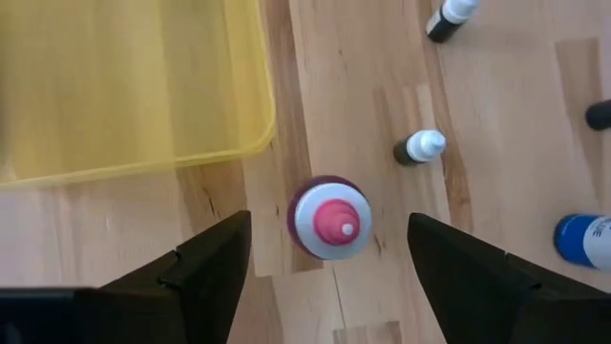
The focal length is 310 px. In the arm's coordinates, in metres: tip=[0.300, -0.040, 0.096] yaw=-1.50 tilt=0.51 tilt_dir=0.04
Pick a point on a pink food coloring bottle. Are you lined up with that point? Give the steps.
Pink food coloring bottle: at (328, 219)
Going straight down, the gripper lands at: (336, 229)
Offset right in the picture ≈ -0.003 m
Offset up in the picture ≈ 0.003 m
Picture right, in the arm's axes = (cos(yaw), sin(yaw)) = (cos(-1.50), sin(-1.50)) = (0.071, -0.997)
Picture up, in the arm's axes = (-sin(yaw), cos(yaw)) = (0.997, 0.071)
Move = offset right * picture right + offset up * picture up = -0.003 * (0.071, -0.997) + 0.003 * (0.997, 0.071) = (0.003, 0.003) m
New position = tip + move = (0.300, -0.040) + (0.003, 0.003) = (0.303, -0.037) m
Length of the move = sqrt(0.003^2 + 0.003^2) = 0.004 m
Lined up (within 0.02 m)? 0.004 < 0.02, so yes
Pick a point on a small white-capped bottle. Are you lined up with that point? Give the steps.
Small white-capped bottle: at (419, 148)
Going straight down, the gripper lands at: (336, 229)
Offset right in the picture ≈ 0.052 m
Offset up in the picture ≈ 0.042 m
Picture right, in the arm's axes = (cos(yaw), sin(yaw)) = (cos(-1.50), sin(-1.50)) = (0.071, -0.997)
Picture up, in the arm's axes = (-sin(yaw), cos(yaw)) = (0.997, 0.071)
Move = offset right * picture right + offset up * picture up = 0.052 * (0.071, -0.997) + 0.042 * (0.997, 0.071) = (0.046, -0.049) m
New position = tip + move = (0.300, -0.040) + (0.046, -0.049) = (0.346, -0.089) m
Length of the move = sqrt(0.046^2 + (-0.049)^2) = 0.067 m
Lined up (within 0.02 m)? 0.067 >= 0.02, so no
